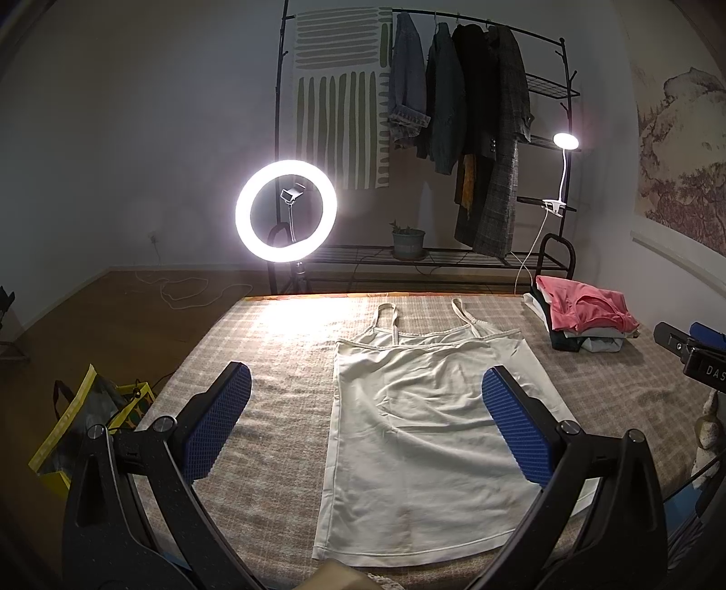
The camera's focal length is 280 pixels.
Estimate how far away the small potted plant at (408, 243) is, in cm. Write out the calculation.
True size ≈ 15.6 cm
Endpoints: (407, 227), (410, 261)
Size in the image = √((410 - 407)² + (261 - 227)²) = 34 px
Depth = focal length × true size / size in the image = 280 × 15.6 / 34 = 128.5 cm
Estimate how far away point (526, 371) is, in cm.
42.1
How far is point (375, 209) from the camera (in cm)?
161.0
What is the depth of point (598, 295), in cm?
51.2
